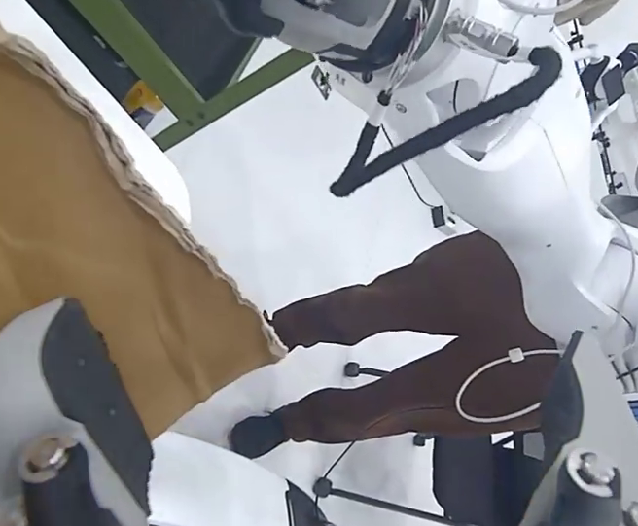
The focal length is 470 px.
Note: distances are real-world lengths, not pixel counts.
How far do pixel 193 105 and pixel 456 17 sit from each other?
61.8cm

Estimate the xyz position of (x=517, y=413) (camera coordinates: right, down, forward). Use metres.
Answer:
(0.340, 0.256, 0.757)

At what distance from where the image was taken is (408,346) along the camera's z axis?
2.041 metres

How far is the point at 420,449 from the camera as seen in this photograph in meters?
1.869

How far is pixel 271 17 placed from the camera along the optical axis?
5.42 inches

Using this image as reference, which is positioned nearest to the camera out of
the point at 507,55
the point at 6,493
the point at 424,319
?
the point at 6,493

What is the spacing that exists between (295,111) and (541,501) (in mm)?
2042

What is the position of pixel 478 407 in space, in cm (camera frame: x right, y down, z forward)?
(28.7, 26.0, 80.5)

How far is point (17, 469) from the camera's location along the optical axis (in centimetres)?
7.7

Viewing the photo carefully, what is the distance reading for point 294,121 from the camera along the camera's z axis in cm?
196.5

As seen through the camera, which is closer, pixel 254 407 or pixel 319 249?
pixel 254 407

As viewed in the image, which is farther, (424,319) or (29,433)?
(424,319)

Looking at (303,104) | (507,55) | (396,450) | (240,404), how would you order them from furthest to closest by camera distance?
(303,104), (396,450), (240,404), (507,55)

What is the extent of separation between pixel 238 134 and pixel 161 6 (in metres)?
0.895

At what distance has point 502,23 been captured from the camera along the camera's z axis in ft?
0.720

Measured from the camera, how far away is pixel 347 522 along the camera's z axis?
4.757ft

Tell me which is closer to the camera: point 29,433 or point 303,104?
point 29,433

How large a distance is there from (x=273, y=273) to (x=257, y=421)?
1.728 ft

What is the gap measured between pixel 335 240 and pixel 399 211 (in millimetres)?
600

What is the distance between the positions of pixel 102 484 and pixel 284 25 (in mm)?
128

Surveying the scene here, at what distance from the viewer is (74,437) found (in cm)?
7.9

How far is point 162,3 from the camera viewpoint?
2.607 ft

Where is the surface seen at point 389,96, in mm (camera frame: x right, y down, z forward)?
(31, -72, 210)
